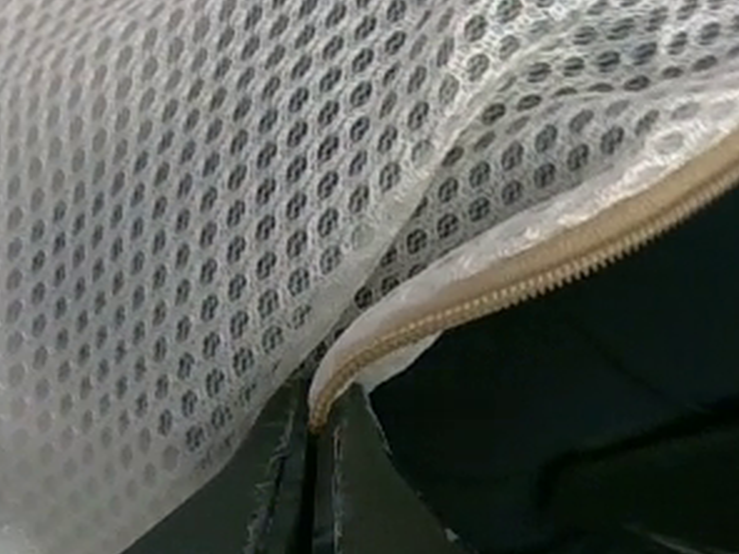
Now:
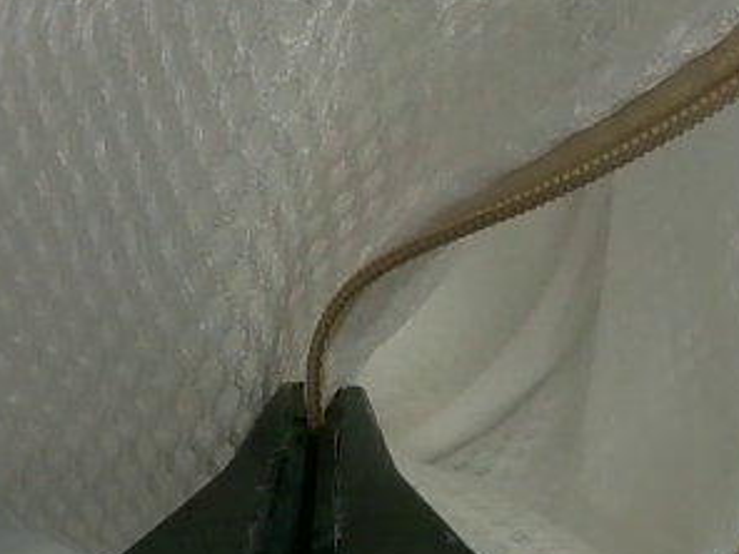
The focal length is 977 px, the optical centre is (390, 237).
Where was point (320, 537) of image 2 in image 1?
on the gripper
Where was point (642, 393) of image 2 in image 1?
hidden
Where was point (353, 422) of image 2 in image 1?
on the gripper
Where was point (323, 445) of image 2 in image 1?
on the gripper
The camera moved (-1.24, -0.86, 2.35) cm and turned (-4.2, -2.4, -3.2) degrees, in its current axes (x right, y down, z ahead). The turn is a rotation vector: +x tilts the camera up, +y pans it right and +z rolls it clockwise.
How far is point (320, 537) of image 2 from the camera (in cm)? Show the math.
Same point in image 1: it moves with the camera, so can't triangulate
Depth by eye ~ 8.9 cm
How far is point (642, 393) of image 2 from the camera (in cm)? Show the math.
Same point in image 1: hidden, so can't triangulate
Depth by eye ~ 20.3 cm
